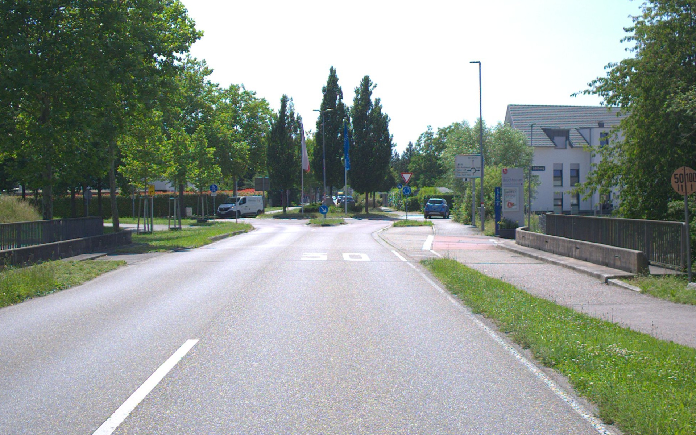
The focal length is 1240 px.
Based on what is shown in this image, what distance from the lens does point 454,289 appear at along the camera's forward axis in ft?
65.4

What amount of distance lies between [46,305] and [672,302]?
942 cm

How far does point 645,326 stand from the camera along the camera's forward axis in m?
15.8

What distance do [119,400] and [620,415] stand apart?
3497mm

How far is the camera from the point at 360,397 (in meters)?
9.04

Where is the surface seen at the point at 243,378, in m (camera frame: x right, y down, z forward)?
(-0.82, 1.32, 9.96)

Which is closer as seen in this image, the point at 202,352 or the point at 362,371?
the point at 362,371

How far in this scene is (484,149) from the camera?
260 feet

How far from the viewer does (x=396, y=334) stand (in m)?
13.3

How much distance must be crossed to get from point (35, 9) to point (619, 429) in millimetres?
33171

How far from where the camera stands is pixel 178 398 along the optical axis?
356 inches

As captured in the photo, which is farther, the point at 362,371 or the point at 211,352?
the point at 211,352

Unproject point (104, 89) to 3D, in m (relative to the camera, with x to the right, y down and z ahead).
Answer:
(-8.77, -4.46, 45.10)

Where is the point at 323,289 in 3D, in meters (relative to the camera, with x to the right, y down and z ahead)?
(-0.34, 1.19, 19.42)

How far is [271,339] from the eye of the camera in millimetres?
12755

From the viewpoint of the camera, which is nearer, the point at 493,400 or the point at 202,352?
the point at 493,400

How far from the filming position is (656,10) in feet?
124

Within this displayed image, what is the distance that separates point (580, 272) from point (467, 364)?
46.8 feet

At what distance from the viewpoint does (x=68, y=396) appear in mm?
9118

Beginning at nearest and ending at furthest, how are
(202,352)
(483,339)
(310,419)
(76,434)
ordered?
(76,434) < (310,419) < (202,352) < (483,339)

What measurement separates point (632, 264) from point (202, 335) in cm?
1265

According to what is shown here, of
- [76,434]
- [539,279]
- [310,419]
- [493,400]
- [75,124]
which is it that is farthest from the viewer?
[75,124]

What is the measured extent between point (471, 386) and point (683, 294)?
11.1 meters
